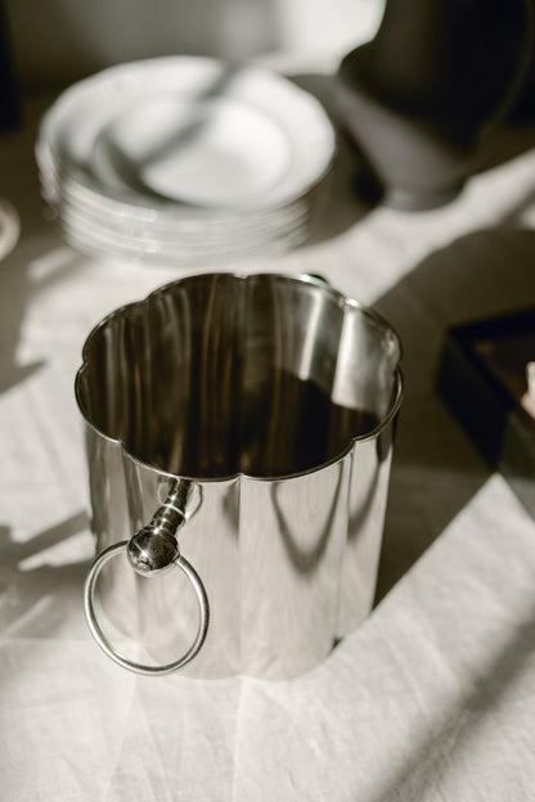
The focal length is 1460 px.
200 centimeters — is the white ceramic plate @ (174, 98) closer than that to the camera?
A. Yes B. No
A
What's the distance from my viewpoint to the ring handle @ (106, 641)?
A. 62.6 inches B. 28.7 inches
B
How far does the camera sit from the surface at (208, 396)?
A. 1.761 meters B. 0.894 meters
B
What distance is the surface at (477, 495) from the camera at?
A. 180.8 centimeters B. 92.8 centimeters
B
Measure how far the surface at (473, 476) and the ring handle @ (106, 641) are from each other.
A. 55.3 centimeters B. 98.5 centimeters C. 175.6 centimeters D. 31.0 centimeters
D
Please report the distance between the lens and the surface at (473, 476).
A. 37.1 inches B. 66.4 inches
A
